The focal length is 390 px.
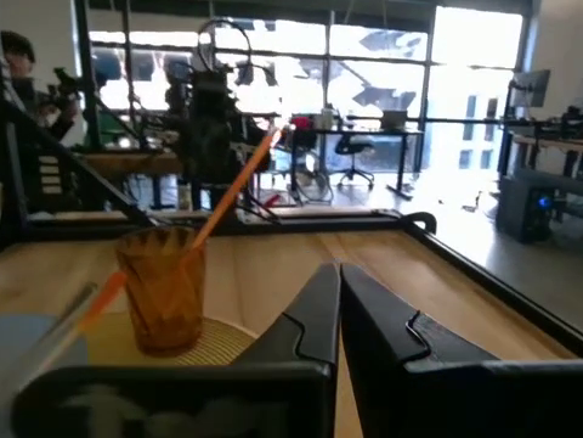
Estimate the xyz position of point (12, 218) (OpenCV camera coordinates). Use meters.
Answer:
(-0.459, -0.001, 0.672)

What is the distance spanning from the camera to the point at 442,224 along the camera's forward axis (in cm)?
341.9

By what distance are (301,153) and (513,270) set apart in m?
2.11

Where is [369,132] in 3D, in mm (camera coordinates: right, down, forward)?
(807, -890, 4035)

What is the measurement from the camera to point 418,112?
4550 mm

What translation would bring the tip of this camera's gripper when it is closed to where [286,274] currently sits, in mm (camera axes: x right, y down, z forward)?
(-23, 63, 477)

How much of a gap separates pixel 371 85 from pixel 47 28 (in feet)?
10.17

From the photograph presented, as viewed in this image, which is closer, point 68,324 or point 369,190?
point 68,324

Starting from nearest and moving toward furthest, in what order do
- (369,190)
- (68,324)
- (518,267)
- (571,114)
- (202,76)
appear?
1. (68,324)
2. (202,76)
3. (518,267)
4. (571,114)
5. (369,190)

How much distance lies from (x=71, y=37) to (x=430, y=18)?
359.7cm

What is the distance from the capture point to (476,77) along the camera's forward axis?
4457 millimetres

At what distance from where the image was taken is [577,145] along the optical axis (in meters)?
2.82

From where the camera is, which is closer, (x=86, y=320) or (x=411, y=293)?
(x=86, y=320)

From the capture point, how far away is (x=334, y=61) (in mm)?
4346

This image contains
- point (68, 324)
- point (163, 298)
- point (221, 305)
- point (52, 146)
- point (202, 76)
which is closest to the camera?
point (68, 324)

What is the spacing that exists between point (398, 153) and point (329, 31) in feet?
5.04

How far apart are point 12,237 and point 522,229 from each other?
10.805 ft

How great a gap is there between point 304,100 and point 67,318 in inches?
169.41

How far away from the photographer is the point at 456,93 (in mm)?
4489

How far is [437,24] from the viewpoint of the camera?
4.32 metres

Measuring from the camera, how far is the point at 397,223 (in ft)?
2.62

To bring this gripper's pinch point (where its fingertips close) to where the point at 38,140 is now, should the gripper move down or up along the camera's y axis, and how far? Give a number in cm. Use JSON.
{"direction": "up", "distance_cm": 14.5}

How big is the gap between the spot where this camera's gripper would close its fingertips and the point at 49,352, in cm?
28.2

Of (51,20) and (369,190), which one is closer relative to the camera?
(51,20)

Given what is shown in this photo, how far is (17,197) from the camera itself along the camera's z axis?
667 millimetres

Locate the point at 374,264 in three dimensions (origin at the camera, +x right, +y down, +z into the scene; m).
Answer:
(0.133, 0.072, 0.626)

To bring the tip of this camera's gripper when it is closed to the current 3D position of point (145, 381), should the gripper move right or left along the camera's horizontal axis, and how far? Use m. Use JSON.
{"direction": "left", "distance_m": 0.029}
